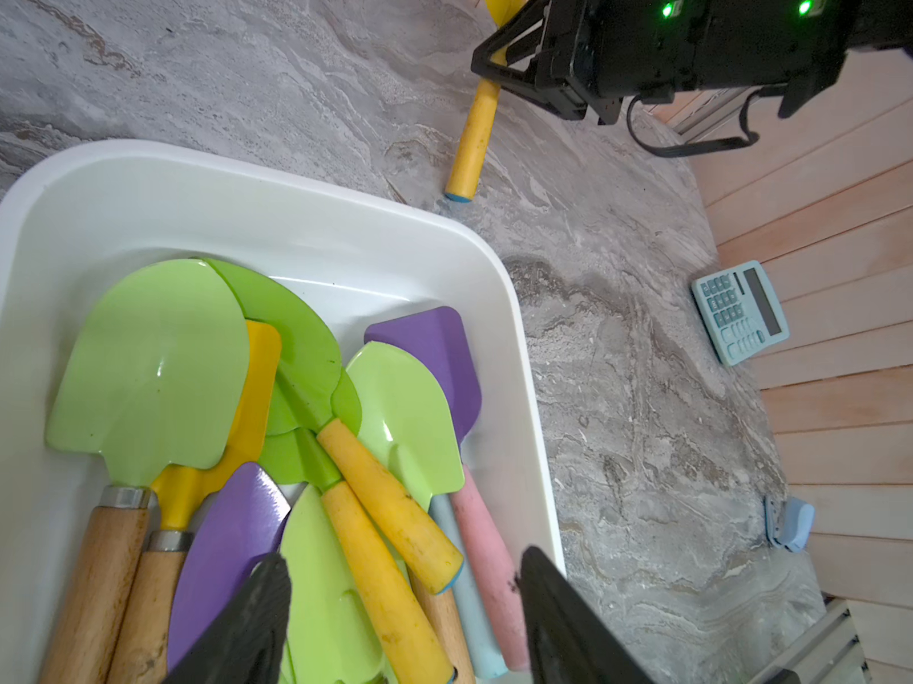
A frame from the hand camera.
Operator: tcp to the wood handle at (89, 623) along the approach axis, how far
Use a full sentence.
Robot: For the fingertips to be even with the wood handle at (89, 623), the arm must advance 2.5 centimeters.
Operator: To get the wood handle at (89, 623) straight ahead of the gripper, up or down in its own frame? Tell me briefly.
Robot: You'd move down.
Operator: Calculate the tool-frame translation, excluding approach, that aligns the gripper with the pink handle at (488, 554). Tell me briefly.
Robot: Move 4.7 centimeters right and 10.5 centimeters down.
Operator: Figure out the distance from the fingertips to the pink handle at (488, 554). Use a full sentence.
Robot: Measured from the fingertips, the pink handle at (488, 554) is 14.0 centimeters away.
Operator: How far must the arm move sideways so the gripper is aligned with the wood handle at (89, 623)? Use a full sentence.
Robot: To be in line with the wood handle at (89, 623), the fingertips should slide 12.2 centimeters left.
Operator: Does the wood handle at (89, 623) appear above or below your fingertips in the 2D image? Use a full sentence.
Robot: In the 2D image, the wood handle at (89, 623) is below the fingertips.
